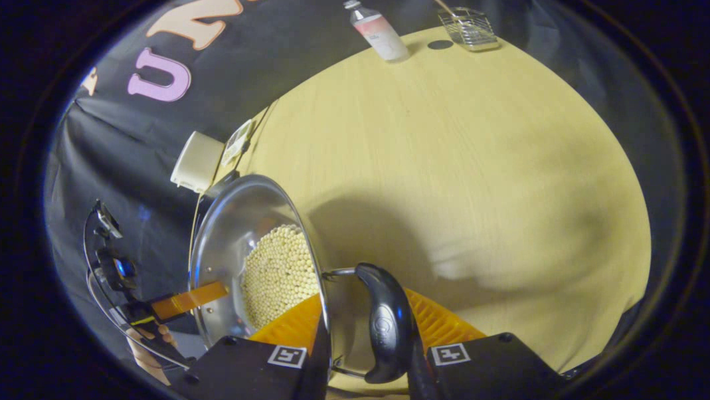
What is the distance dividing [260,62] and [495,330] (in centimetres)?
76.7

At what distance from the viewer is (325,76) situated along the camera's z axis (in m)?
0.48

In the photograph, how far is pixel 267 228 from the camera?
247 millimetres

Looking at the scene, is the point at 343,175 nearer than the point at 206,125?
Yes

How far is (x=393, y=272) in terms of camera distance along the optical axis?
216mm

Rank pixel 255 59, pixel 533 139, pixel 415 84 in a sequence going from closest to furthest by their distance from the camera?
pixel 533 139
pixel 415 84
pixel 255 59

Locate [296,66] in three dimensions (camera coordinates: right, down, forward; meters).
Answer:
(-0.169, -0.429, 0.476)

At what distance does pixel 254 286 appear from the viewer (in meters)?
0.24

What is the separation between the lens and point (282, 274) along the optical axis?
0.722 feet

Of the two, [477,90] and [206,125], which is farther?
[206,125]

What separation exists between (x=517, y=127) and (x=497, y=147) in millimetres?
44

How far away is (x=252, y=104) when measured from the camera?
596 mm

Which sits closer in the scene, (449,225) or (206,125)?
(449,225)

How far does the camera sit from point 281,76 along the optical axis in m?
0.50

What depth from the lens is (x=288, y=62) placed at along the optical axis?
0.46m

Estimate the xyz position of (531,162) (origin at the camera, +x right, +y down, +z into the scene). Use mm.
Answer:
(187, -48, 165)

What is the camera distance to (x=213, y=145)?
69.9 centimetres

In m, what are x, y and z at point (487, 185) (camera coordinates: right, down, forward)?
(0.136, -0.018, 0.190)

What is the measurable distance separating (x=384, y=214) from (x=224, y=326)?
30.0cm

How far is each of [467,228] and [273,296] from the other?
23.5cm

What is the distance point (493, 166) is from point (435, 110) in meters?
0.12

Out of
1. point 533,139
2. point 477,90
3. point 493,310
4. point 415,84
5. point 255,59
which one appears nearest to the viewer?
point 493,310

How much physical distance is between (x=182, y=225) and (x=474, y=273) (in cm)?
118.3
